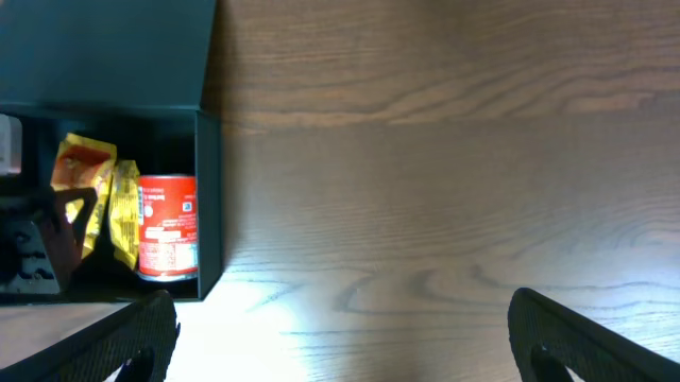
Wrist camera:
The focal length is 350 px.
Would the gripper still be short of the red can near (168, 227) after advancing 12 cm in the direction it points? yes
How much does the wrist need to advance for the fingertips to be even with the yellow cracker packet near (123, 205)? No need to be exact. ~23 cm
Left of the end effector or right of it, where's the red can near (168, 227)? left
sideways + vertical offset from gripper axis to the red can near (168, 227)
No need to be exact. left 16 cm, then down 10 cm
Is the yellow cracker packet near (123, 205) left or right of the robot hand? left
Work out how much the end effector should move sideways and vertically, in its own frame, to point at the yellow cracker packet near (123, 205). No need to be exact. left 22 cm, then down 9 cm
